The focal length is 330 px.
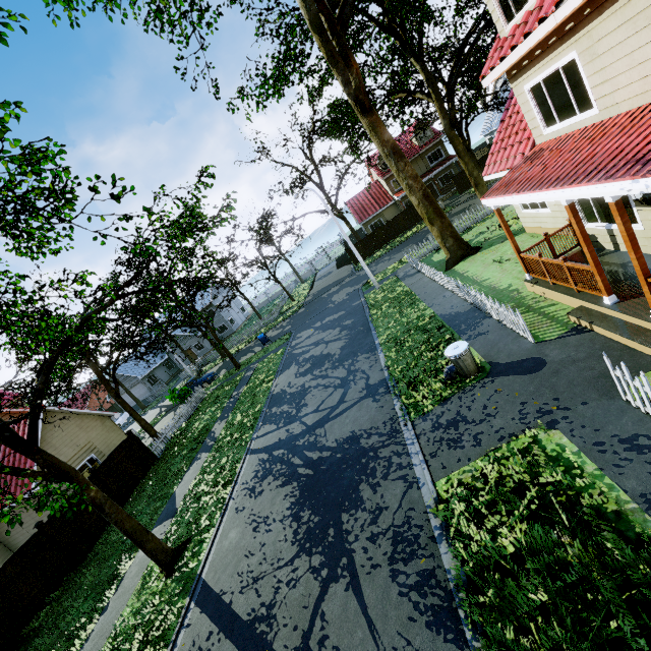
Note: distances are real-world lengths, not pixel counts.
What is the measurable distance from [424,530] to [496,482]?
5.46 ft

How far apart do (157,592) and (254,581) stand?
373cm

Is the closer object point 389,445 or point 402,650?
point 402,650

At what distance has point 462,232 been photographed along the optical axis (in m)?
22.3

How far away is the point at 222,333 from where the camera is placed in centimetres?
5259

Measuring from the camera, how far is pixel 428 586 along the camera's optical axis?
545 cm

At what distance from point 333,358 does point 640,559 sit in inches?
534

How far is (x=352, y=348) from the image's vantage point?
16750 millimetres

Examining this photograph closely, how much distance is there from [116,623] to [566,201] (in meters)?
15.9

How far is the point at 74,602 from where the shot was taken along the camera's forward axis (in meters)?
11.3

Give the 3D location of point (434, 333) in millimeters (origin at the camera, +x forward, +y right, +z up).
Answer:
(12320, 4139, -289)

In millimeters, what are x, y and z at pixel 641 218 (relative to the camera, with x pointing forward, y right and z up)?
(7781, 7550, 2565)

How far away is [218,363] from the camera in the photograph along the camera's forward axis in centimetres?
3909

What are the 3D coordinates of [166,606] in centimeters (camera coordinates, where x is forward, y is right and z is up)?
(861, -421, -744)

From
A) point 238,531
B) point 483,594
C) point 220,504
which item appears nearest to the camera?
point 483,594

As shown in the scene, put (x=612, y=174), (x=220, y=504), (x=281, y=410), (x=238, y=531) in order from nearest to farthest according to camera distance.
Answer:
(x=612, y=174), (x=238, y=531), (x=220, y=504), (x=281, y=410)

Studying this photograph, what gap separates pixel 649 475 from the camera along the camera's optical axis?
4.80 meters

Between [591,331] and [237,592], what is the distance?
10506mm

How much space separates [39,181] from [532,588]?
1066 centimetres

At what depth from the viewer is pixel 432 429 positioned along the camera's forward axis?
839 centimetres

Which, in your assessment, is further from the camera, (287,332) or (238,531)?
(287,332)

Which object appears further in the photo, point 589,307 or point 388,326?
point 388,326

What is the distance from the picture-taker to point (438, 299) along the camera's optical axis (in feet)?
49.3
